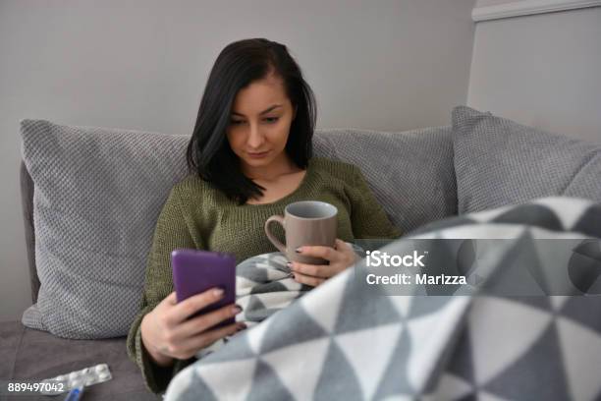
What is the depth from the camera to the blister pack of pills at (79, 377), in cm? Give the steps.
Opposite edges: (38, 390), (110, 370)
True size across the line of sight ≈ 13.9 cm
Apparent size = √((110 − 38)² + (390 − 370)²) = 75 px
Focal length ≈ 480 px
Depth = focal length × true size ÷ apparent size = 480 × 13.9 ÷ 75 = 89.0 cm
